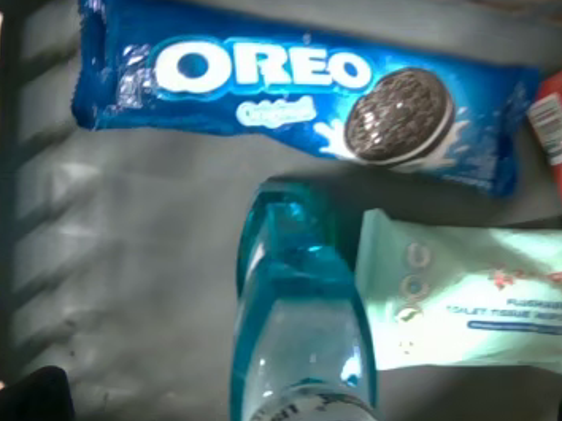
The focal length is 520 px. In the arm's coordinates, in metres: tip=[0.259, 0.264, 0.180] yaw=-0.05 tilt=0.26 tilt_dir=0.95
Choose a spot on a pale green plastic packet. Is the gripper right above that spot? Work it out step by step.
Pale green plastic packet: at (480, 294)
Where the gripper would land: (290, 323)
Offset right in the picture ≈ 0.098 m
Offset up in the picture ≈ -0.035 m (measured parallel to the ground, though from here the point appears above the landing spot)
Picture right, in the arm's axes = (cos(yaw), sin(yaw)) = (cos(-0.05), sin(-0.05)) = (0.999, -0.050)
Picture up, in the arm's axes = (-sin(yaw), cos(yaw)) = (0.050, 0.999)
Move = offset right × picture right + offset up × picture up = 0.098 × (0.999, -0.050) + (-0.035) × (0.050, 0.999) = (0.096, -0.040) m
New position = tip + move = (0.259, 0.264) + (0.096, -0.040) = (0.355, 0.224) m
Distance to move = √(0.096² + (-0.040)²) = 0.104 m
Lined up (within 0.02 m)? 0.104 ≥ 0.02, so no
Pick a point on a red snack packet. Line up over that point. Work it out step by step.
Red snack packet: at (561, 113)
Where the gripper would land: (290, 323)
Offset right in the picture ≈ 0.141 m
Offset up in the picture ≈ 0.046 m
Picture right, in the arm's axes = (cos(yaw), sin(yaw)) = (cos(-0.05), sin(-0.05)) = (0.999, -0.050)
Picture up, in the arm's axes = (-sin(yaw), cos(yaw)) = (0.050, 0.999)
Move = offset right × picture right + offset up × picture up = 0.141 × (0.999, -0.050) + 0.046 × (0.050, 0.999) = (0.143, 0.039) m
New position = tip + move = (0.259, 0.264) + (0.143, 0.039) = (0.402, 0.303) m
Distance to move = √(0.143² + 0.039²) = 0.148 m
Already lined up (within 0.02 m)? 0.148 ≥ 0.02, so no
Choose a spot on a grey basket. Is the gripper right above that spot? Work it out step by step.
Grey basket: at (18, 247)
Where the gripper would land: (290, 323)
Offset right in the picture ≈ -0.113 m
Offset up in the picture ≈ -0.016 m (measured parallel to the ground, though from here the point appears above the landing spot)
Picture right, in the arm's axes = (cos(yaw), sin(yaw)) = (cos(-0.05), sin(-0.05)) = (0.999, -0.050)
Picture up, in the arm's axes = (-sin(yaw), cos(yaw)) = (0.050, 0.999)
Move = offset right × picture right + offset up × picture up = -0.113 × (0.999, -0.050) + (-0.016) × (0.050, 0.999) = (-0.114, -0.010) m
New position = tip + move = (0.259, 0.264) + (-0.114, -0.010) = (0.145, 0.254) m
Distance to move = √((-0.114)² + (-0.010)²) = 0.114 m
Lined up (within 0.02 m)? 0.114 ≥ 0.02, so no
